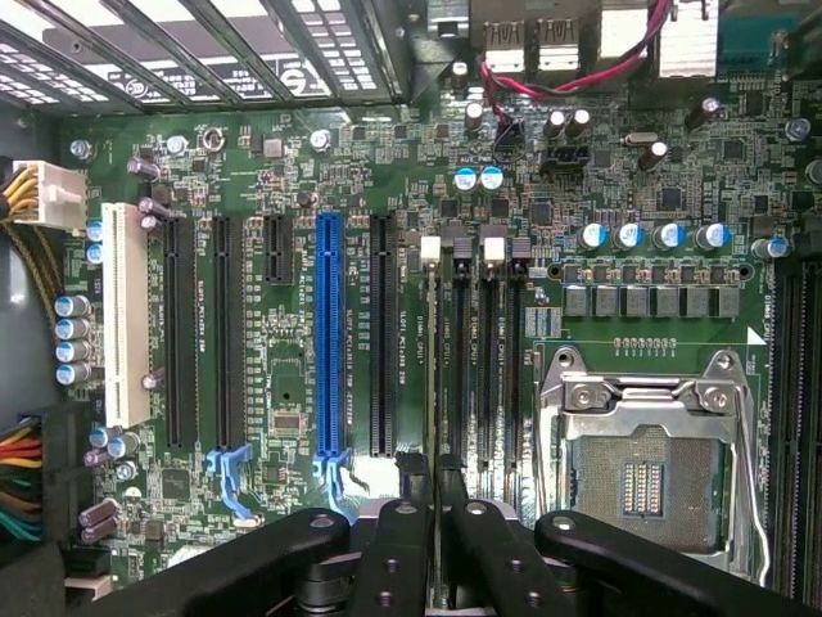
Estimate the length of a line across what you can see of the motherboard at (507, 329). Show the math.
True span ≈ 26.9 cm
Endpoints: (79, 333), (773, 327)
Apparent span = √((773 − 79)² + (333 − 327)²) = 694 px
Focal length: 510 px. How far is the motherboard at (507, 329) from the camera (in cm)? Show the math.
Depth = focal length × true span / apparent span = 510 × 26.9 / 694 = 19.8 cm
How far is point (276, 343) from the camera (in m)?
0.201
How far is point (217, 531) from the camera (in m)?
0.207
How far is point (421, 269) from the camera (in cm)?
19.1
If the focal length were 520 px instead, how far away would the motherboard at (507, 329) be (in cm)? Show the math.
Depth = focal length × true span / apparent span = 520 × 26.9 / 694 = 20.2 cm
